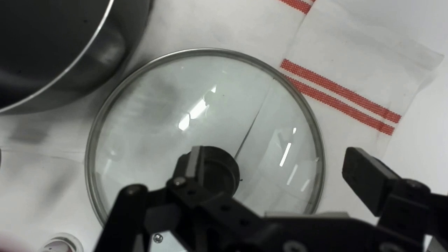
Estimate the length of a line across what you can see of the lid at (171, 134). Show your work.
Actual size ≈ 24.4 cm
Edges: (88, 139), (318, 127)
Size in pixels = sqrt((318 - 88)^2 + (139 - 127)^2) = 230 px
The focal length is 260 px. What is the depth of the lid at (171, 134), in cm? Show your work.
Depth = focal length * actual size / size in pixels = 260 * 24.4 / 230 = 27.6 cm
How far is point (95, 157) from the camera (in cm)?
27.9
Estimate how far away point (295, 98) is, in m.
0.271
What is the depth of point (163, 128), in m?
0.275
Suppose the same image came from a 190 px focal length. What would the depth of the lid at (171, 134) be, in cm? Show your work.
Depth = focal length * actual size / size in pixels = 190 * 24.4 / 230 = 20.2 cm
